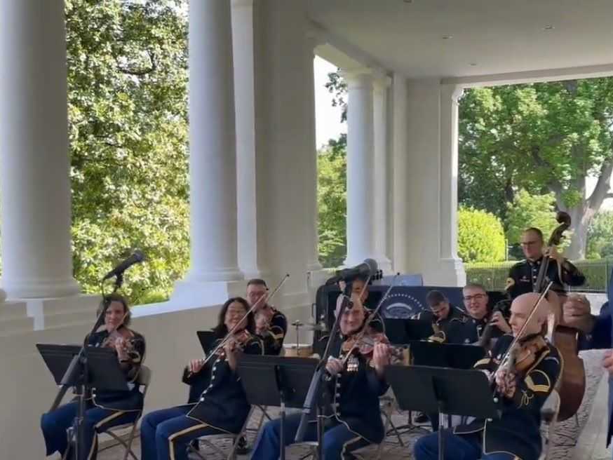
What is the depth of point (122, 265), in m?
4.46
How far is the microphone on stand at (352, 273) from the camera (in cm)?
508.0
